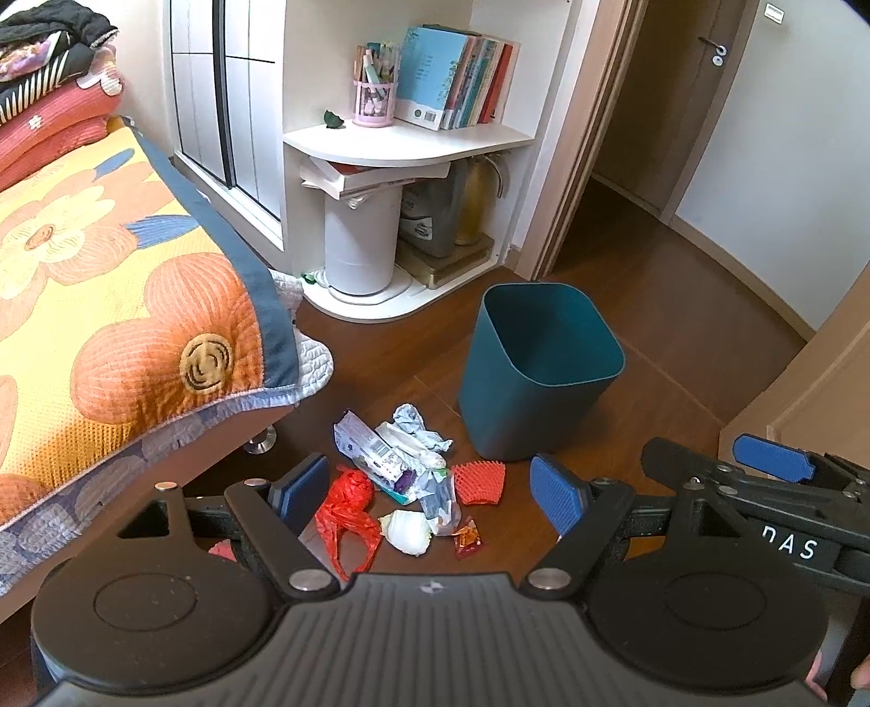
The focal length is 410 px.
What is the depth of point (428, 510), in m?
0.713
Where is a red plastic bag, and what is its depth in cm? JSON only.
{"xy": [347, 503], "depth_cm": 69.7}
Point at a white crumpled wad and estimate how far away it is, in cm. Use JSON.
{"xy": [408, 532], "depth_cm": 68.5}
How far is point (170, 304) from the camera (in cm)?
37.7
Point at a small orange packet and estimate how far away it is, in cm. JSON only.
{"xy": [468, 539], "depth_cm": 70.1}
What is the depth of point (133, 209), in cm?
50.2
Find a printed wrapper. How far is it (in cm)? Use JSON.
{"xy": [366, 449], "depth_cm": 77.0}
